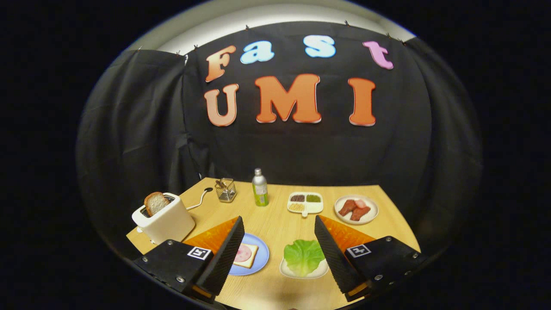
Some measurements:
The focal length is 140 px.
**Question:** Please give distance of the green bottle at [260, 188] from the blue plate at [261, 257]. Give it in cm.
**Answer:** 33.4cm

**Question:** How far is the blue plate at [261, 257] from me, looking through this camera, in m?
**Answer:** 0.329m

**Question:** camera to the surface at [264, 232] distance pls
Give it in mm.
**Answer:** 470mm

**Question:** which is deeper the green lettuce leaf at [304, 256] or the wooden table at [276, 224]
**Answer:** the wooden table

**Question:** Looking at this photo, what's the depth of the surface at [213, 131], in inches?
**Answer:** 38.8in

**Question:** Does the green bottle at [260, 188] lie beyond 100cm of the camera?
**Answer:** no

